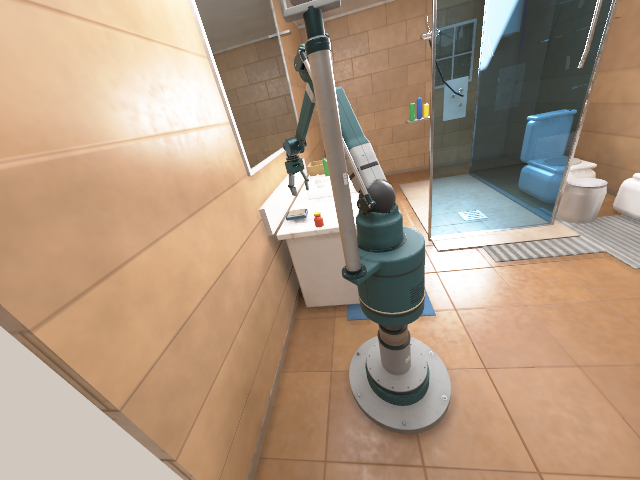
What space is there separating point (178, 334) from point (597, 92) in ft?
14.813

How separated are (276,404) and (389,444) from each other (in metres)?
0.654

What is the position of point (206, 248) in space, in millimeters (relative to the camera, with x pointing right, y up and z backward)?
(-486, -36, -1028)

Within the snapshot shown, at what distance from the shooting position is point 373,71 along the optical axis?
4154mm

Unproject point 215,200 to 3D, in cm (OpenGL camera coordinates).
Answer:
(-49.3, 18.6, -113.4)

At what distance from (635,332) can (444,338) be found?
1.022m

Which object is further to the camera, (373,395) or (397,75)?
(397,75)

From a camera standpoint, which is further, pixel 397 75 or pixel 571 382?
pixel 397 75

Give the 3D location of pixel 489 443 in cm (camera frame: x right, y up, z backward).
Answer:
(77.4, -92.9, -109.7)

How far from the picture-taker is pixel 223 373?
40.87 inches

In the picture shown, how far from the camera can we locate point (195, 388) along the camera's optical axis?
2.868ft

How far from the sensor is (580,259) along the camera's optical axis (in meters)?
1.946

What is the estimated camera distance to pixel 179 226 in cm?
89.4

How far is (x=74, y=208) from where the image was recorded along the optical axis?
57.4 centimetres

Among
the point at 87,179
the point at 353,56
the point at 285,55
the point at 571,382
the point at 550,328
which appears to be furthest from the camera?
the point at 353,56

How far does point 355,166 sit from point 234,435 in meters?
1.242

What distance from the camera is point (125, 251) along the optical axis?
68.3cm

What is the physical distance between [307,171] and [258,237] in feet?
6.535

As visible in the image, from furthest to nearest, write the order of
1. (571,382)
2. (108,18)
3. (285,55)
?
(285,55) → (571,382) → (108,18)

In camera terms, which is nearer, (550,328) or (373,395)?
(373,395)

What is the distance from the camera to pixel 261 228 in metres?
1.601

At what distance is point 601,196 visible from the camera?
7.127ft

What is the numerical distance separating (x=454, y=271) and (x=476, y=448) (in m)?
1.312
